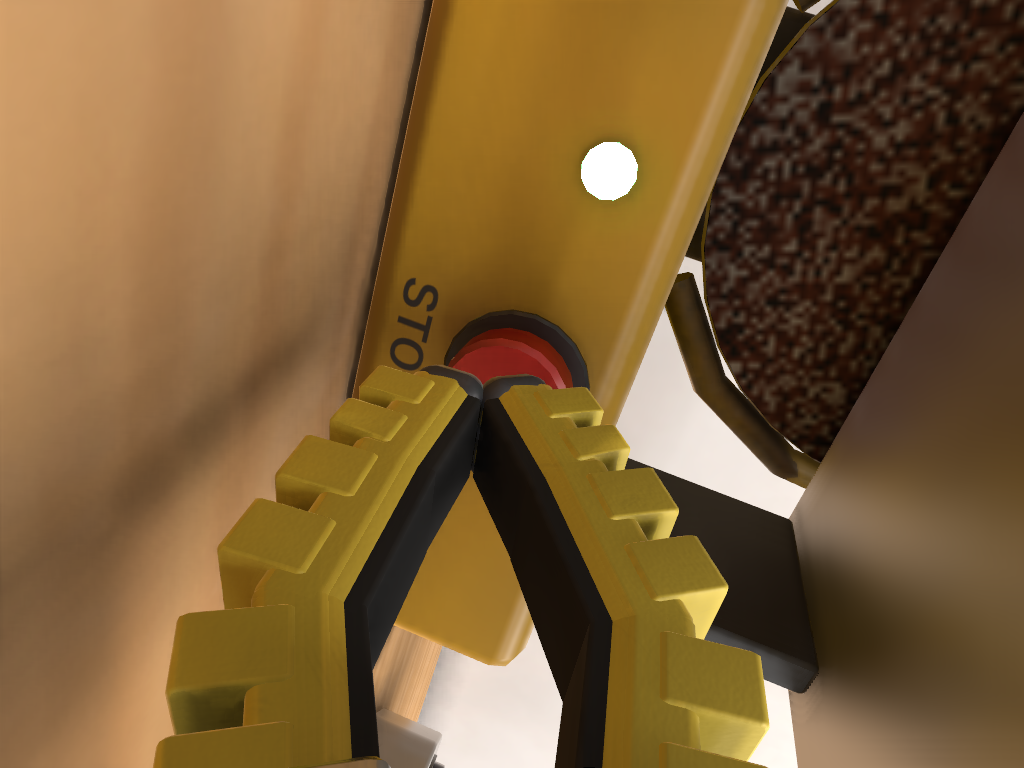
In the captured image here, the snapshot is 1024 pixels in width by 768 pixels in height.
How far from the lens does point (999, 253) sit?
198 mm

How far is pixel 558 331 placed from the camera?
15.4 centimetres

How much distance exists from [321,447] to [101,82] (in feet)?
0.17

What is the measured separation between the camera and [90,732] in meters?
0.12

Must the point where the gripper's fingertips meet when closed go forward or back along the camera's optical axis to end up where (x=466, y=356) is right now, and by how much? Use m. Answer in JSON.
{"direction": "forward", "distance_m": 0.029}

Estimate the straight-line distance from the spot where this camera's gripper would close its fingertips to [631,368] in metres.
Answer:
0.05

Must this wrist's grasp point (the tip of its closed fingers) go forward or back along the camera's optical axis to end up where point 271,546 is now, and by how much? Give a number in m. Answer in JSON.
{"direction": "back", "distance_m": 0.034}

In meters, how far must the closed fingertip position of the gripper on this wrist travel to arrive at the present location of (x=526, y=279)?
0.05

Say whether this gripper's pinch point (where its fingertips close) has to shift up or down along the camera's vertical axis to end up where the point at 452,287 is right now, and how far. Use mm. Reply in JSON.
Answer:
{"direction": "up", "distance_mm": 36}

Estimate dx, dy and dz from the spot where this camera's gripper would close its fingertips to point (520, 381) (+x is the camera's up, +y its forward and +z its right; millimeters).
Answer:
(15, 4, 8)

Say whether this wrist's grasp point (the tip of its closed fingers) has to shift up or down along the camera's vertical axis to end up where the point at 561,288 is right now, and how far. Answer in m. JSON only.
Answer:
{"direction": "up", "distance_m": 0.035}

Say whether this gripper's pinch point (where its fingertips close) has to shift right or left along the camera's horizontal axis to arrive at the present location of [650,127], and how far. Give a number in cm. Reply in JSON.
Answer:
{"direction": "right", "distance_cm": 3.2}

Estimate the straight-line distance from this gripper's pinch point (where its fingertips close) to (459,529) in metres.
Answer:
0.07

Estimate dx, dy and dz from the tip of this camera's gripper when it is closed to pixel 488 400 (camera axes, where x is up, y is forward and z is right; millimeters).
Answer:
(12, 1, 2)

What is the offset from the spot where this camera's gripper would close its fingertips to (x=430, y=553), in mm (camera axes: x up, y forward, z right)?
(-30, 67, -15)

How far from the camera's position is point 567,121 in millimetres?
138

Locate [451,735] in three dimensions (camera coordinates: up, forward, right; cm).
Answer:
(-46.4, 95.0, -8.0)

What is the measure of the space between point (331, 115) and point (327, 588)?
78 mm

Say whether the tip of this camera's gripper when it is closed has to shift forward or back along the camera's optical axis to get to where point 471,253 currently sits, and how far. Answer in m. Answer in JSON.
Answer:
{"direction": "forward", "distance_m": 0.032}

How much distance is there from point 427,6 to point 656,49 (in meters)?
0.05
